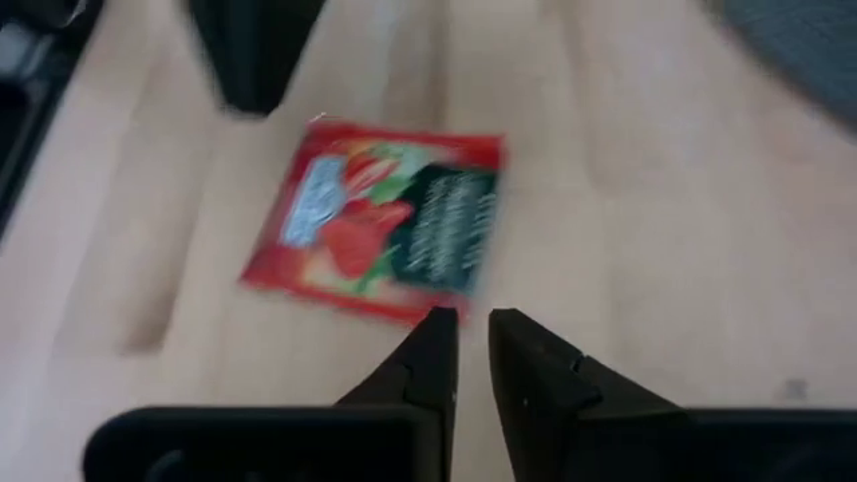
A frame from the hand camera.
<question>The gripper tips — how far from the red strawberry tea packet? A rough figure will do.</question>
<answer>I'd put it at 5 cm.</answer>
